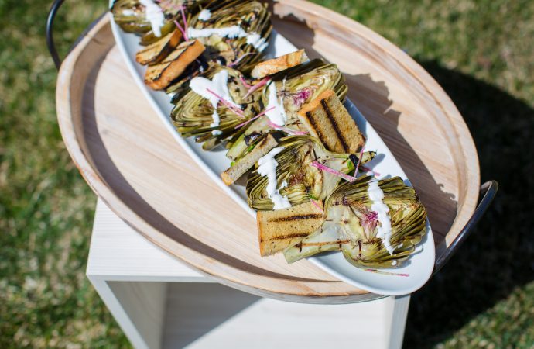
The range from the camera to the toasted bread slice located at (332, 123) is 33.1 inches.
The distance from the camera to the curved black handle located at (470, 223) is 31.9 inches.
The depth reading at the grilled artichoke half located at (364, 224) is 31.4 inches.
